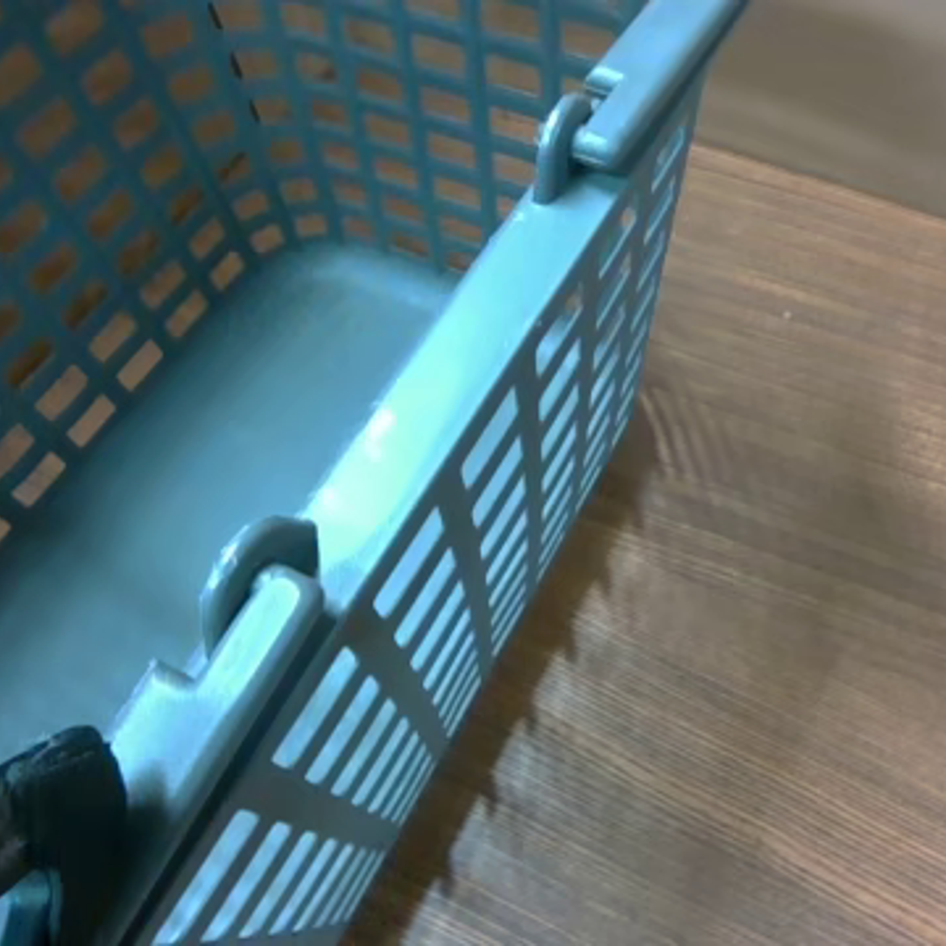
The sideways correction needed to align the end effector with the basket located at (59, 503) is 10 in left.
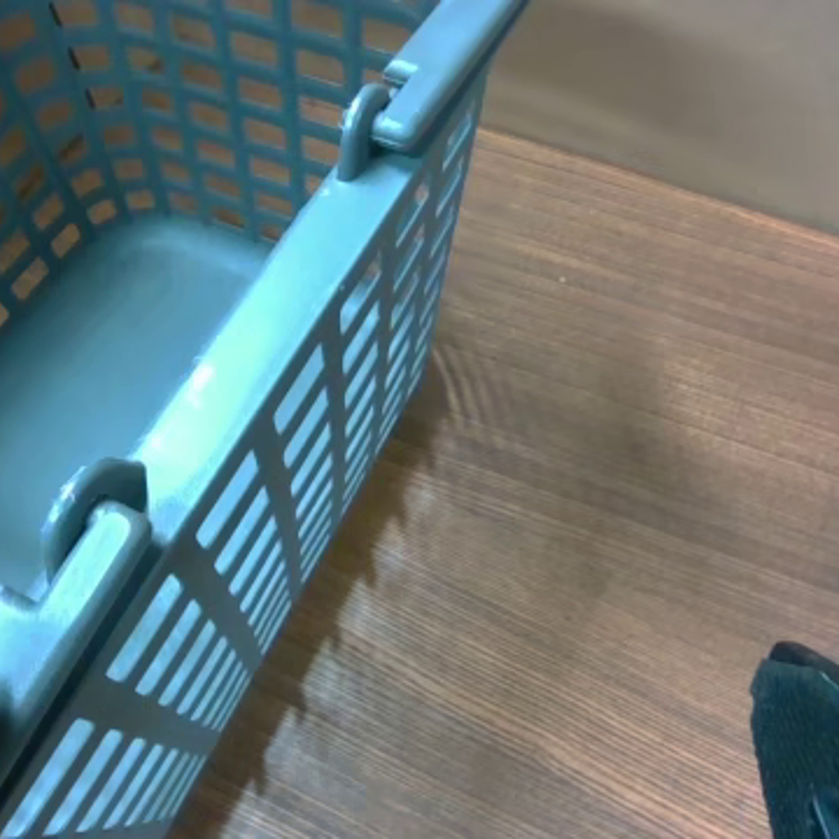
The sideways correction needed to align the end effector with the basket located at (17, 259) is 8 in left.
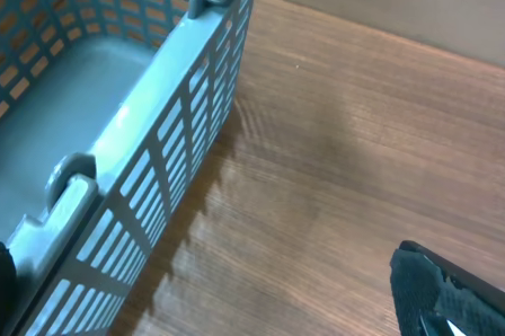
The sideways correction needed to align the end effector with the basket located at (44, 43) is 8 in left.
